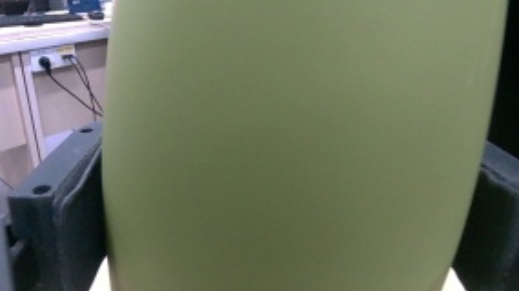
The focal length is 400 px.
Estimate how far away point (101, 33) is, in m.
1.571
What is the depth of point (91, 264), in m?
0.078
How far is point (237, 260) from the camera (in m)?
0.062
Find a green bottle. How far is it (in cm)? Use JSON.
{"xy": [312, 2], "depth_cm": 5.0}
